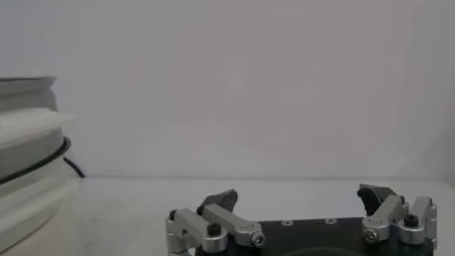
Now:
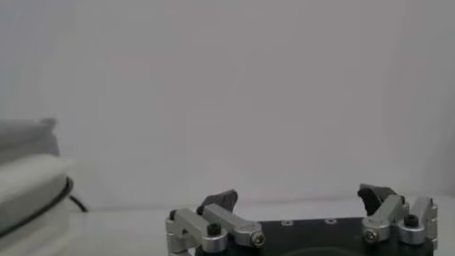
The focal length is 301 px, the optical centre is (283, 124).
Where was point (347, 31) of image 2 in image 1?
[355, 9]
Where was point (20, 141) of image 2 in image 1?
[18, 92]
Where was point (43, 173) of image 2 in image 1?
[40, 125]
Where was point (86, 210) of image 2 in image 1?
[83, 176]
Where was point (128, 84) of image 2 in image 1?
[130, 51]
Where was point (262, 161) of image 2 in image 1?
[261, 137]
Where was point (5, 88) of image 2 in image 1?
[3, 48]
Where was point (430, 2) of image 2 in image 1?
out of view
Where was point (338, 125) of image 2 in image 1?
[340, 105]
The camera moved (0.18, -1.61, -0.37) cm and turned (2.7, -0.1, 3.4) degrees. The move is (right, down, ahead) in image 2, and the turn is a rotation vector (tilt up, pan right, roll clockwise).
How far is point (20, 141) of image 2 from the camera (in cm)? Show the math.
Match in image 1: (18, 92)
Lens distortion: small
Without the rotation = (18, 92) rotated by (-2.7, 0.1, -3.4) degrees = (19, 122)
Shift in y = 122 - 141 = -19 px
Pixels from centre = 122 - 124 = -2 px
Depth = (focal length * move down - pixels from centre * move ahead) / shift = (301 * (-1.61) - (-2) * (-0.37)) / (-19) = (-484.61 - 0.74) / (-19) = -485.35 / (-19) = 25.5 cm
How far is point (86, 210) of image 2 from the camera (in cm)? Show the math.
Match in image 1: (83, 176)
Lens distortion: small
Without the rotation = (83, 176) rotated by (-2.7, 0.1, -3.4) degrees = (86, 203)
Shift in y = 203 - 210 = -7 px, too small to triangulate
Depth ~ 61.5 cm
